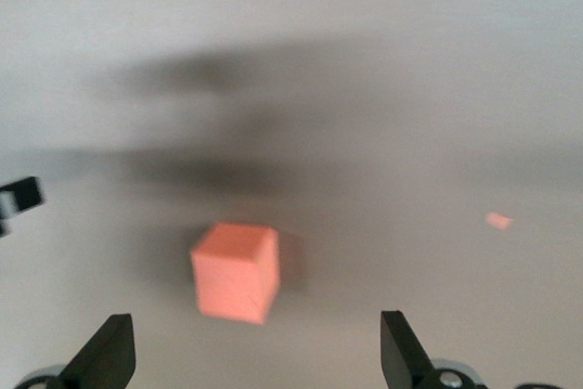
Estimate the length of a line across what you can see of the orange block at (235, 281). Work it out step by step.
Actual span ≈ 8.4 cm
Opposite edges: (235, 224), (235, 319)
Apparent span = 319 - 224 = 95 px
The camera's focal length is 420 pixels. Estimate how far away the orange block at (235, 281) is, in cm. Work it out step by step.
Distance from the camera = focal length · actual span / apparent span = 420 · 8.4 / 95 = 37.1 cm
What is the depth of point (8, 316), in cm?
52.5
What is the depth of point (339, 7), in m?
0.32
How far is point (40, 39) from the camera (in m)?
0.40
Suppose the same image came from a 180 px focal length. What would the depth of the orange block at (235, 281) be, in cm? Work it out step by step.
Distance from the camera = focal length · actual span / apparent span = 180 · 8.4 / 95 = 15.9 cm
